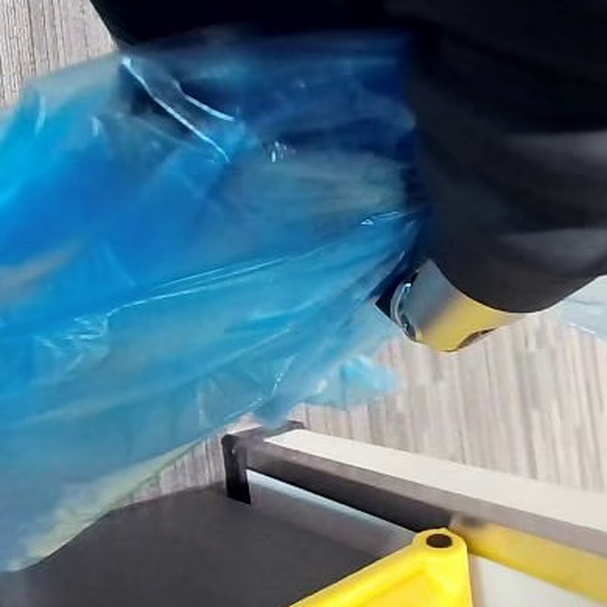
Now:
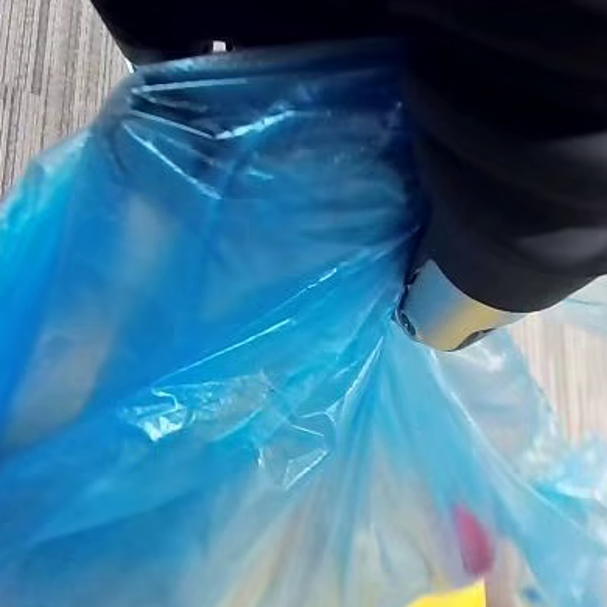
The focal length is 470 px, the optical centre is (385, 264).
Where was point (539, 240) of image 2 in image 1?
on the gripper
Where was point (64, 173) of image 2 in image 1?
moved
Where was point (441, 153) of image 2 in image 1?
on the gripper
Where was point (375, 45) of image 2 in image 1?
moved
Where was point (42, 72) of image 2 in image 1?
out of view
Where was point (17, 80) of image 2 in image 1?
out of view
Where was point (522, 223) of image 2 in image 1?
on the gripper
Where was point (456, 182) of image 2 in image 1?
on the gripper
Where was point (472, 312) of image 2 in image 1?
on the gripper
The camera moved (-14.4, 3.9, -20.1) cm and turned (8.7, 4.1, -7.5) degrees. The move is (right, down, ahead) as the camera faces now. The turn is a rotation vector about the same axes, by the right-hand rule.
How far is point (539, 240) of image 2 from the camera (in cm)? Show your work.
Match in image 1: it moves with the camera, so can't triangulate
Depth by eye ~ 7.1 cm
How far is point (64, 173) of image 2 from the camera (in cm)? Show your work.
Match in image 1: it moved, so can't triangulate
Depth by eye ~ 11.0 cm
